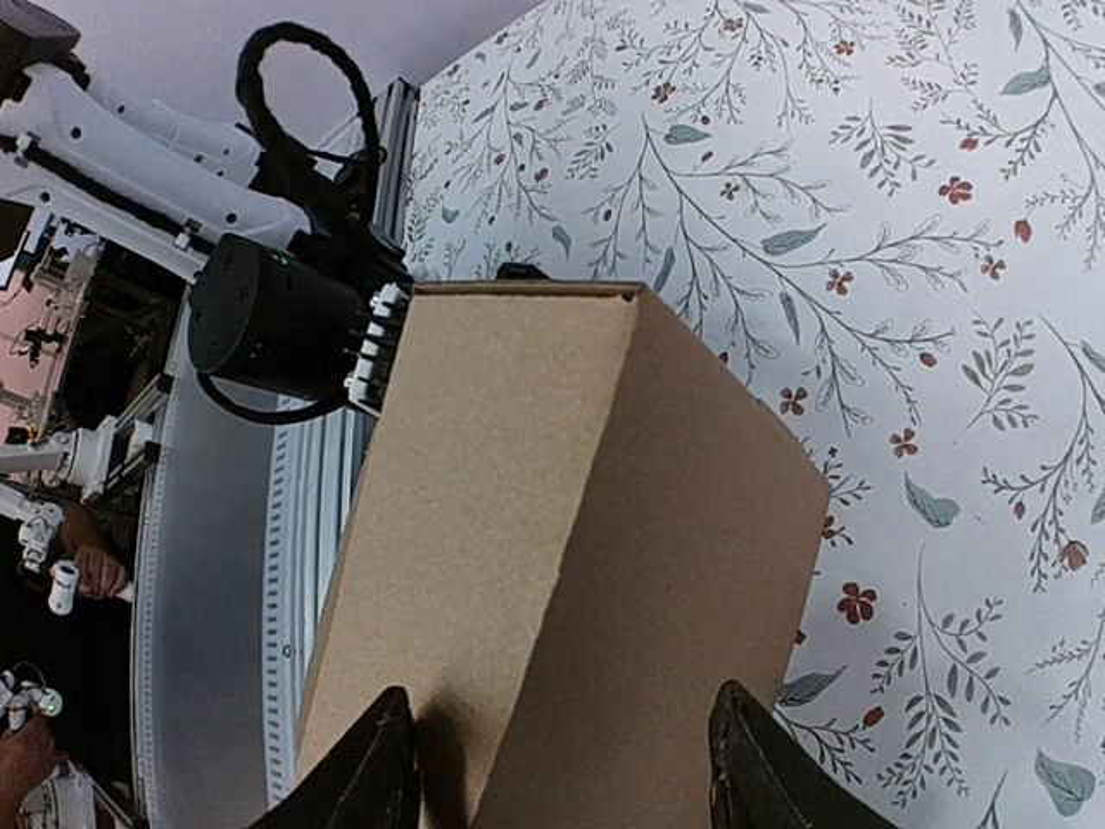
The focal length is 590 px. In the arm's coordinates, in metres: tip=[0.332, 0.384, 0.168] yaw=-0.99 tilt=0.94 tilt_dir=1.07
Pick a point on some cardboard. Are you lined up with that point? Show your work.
Cardboard: at (584, 531)
Going straight down, the gripper lands at: (562, 714)
Error right in the picture ~ 0.009 m
Error up in the picture ~ 0.031 m
Picture right, in the arm's axes = (cos(yaw), sin(yaw)) = (cos(-0.99), sin(-0.99)) = (0.549, -0.836)
Picture up, in the arm's axes = (-sin(yaw), cos(yaw)) = (0.836, 0.549)
Move = error right * picture right + error up * picture up = 0.009 * (0.549, -0.836) + 0.031 * (0.836, 0.549) = (0.031, 0.009) m
New position = tip + move = (0.332, 0.384) + (0.031, 0.009) = (0.363, 0.393) m
Length of the move = sqrt(0.031**2 + 0.009**2) = 0.032 m
Lined up (within 0.02 m)? 0.032 >= 0.02, so no
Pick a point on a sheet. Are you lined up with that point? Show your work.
Sheet: at (853, 185)
Going straight down, the gripper lands at: (562, 714)
Error right in the picture ~ 0.077 m
Error up in the picture ~ 0.212 m
Picture right, in the arm's axes = (cos(yaw), sin(yaw)) = (cos(-0.99), sin(-0.99)) = (0.549, -0.836)
Picture up, in the arm's axes = (-sin(yaw), cos(yaw)) = (0.836, 0.549)
Move = error right * picture right + error up * picture up = 0.077 * (0.549, -0.836) + 0.212 * (0.836, 0.549) = (0.220, 0.052) m
New position = tip + move = (0.332, 0.384) + (0.220, 0.052) = (0.552, 0.436) m
Length of the move = sqrt(0.220**2 + 0.052**2) = 0.226 m
Lined up (within 0.02 m)? 0.226 >= 0.02, so no
